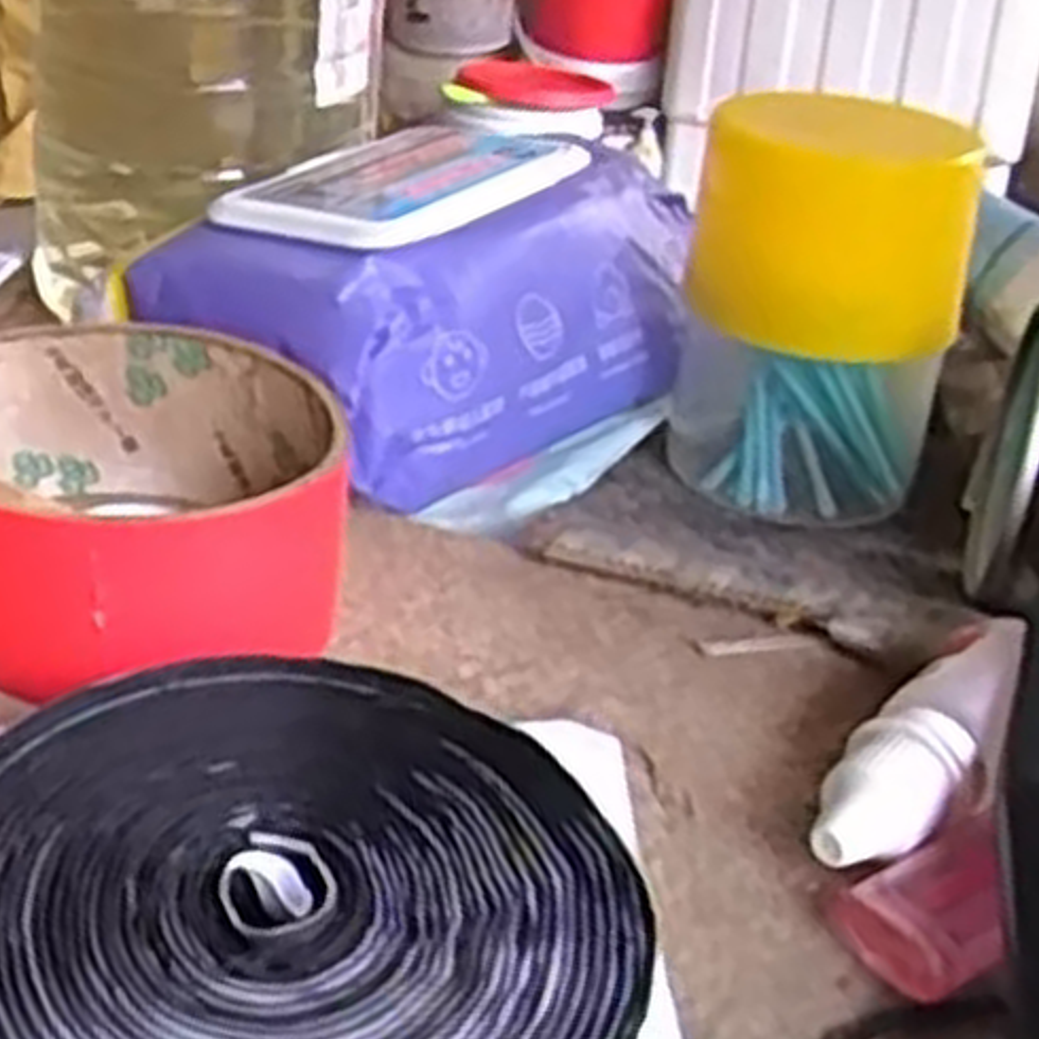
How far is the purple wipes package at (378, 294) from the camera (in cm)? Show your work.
Edge pixels: (113, 309), (684, 309)
Actual span ≈ 13.9 cm
Span in the image = 684 - 113 = 571 px
Focal length ≈ 1640 px
Distance from the camera = focal length * actual span / span in the image = 1640 * 13.9 / 571 = 39.9 cm
